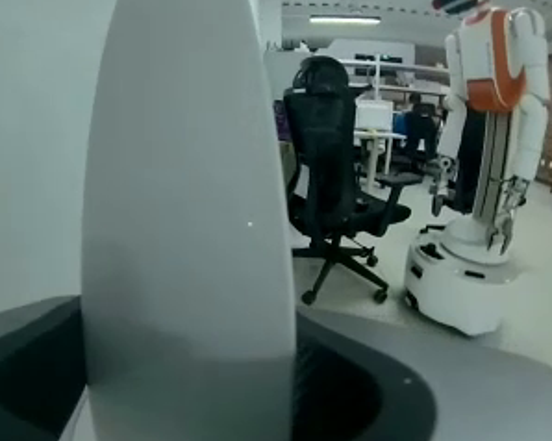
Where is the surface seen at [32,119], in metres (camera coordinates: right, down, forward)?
(-0.213, -0.085, 0.174)

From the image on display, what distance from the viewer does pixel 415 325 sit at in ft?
4.40

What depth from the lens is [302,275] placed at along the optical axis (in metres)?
1.66

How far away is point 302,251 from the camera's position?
166.7 centimetres

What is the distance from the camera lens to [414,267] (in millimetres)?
1353

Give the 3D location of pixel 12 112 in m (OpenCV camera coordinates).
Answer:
(-0.212, -0.084, 0.149)

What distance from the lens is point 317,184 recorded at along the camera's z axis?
52.16 inches

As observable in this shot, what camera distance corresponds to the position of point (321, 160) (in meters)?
1.31

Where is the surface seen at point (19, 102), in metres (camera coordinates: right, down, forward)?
(-0.212, -0.095, 0.155)

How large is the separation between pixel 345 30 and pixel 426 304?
4.67 meters

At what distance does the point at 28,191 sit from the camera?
0.615 feet

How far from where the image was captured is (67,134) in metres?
0.23

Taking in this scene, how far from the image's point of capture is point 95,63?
0.24 metres

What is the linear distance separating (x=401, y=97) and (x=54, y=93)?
5.36 metres

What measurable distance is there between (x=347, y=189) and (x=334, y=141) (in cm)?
21.2
